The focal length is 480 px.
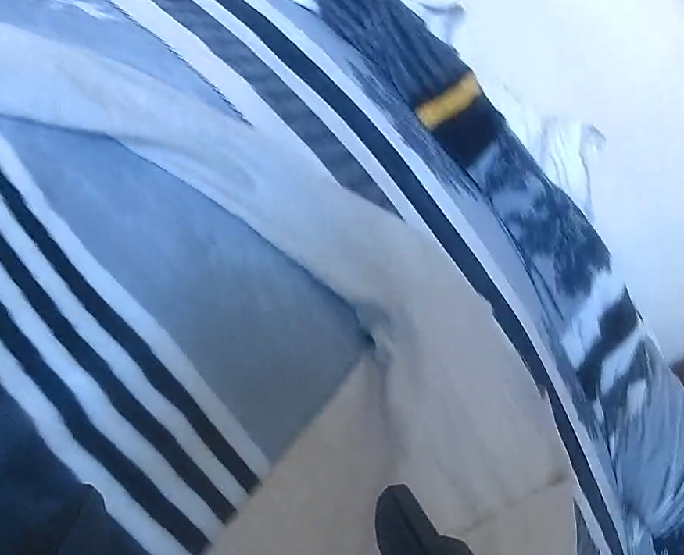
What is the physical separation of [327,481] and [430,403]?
13.8 centimetres

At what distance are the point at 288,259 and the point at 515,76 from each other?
57.60 inches

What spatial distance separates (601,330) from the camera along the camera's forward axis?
1004mm

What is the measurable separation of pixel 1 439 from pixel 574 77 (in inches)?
70.31

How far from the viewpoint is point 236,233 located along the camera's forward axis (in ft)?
1.049

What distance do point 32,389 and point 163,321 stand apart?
0.273 feet

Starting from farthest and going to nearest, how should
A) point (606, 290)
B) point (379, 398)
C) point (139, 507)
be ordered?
1. point (606, 290)
2. point (379, 398)
3. point (139, 507)

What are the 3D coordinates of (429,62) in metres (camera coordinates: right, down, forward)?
(0.196, -0.447, 0.920)

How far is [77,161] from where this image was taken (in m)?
0.250

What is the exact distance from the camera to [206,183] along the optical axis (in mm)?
323

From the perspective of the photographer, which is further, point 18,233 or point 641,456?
point 641,456

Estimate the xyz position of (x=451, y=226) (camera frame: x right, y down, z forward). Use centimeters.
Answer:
(16.7, -8.0, 72.2)

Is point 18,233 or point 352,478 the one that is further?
point 352,478

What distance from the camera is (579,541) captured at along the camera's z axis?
0.588m

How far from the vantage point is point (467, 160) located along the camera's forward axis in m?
0.976

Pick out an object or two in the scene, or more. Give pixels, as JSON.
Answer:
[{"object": "white wall", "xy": [663, 100]}]

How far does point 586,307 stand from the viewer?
1.011 metres

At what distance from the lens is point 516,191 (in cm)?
99.3
